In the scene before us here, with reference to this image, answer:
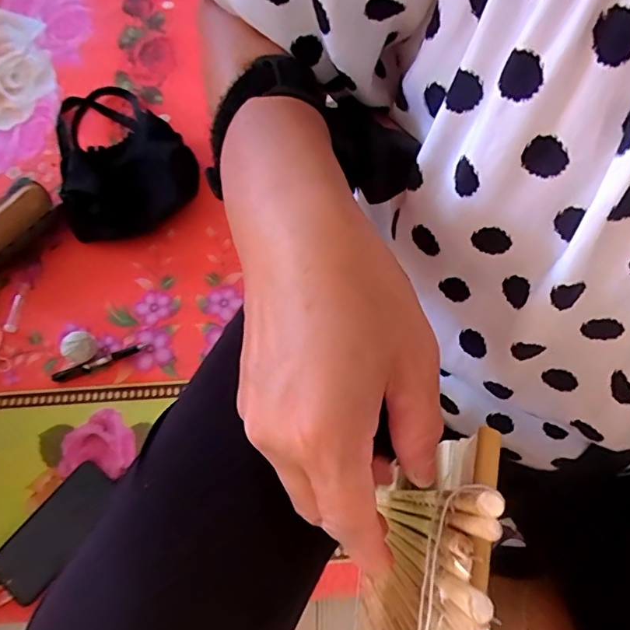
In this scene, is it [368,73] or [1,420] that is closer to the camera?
[368,73]

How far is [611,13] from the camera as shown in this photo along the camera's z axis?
0.480 feet

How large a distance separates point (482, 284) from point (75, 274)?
652 mm

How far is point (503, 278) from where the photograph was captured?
23.2 cm

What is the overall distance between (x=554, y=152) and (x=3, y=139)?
90.7cm

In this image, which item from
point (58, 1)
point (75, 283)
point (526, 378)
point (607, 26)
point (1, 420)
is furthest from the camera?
point (58, 1)

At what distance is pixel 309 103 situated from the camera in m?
0.22

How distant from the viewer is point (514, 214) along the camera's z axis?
0.20 metres

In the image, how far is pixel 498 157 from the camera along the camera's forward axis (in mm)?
186

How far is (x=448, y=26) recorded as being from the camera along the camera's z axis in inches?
7.66

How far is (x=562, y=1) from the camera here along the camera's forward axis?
148mm

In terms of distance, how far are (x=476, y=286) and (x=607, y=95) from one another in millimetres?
104

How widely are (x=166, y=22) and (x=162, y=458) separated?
935 millimetres

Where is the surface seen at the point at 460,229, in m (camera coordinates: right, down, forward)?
(0.064, -0.037, 0.217)

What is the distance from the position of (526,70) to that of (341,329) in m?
0.10

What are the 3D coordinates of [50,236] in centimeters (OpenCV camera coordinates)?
(-39.6, -11.6, 73.7)

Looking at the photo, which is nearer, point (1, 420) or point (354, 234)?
point (354, 234)

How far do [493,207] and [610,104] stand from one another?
5.2 cm

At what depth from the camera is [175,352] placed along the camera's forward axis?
27.50 inches

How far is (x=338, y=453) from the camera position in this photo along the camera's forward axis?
0.16 meters

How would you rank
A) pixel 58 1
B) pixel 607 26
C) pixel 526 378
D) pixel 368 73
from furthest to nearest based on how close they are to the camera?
pixel 58 1
pixel 526 378
pixel 368 73
pixel 607 26

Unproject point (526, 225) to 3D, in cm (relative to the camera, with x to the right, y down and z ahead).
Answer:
(8.7, -3.6, 20.4)
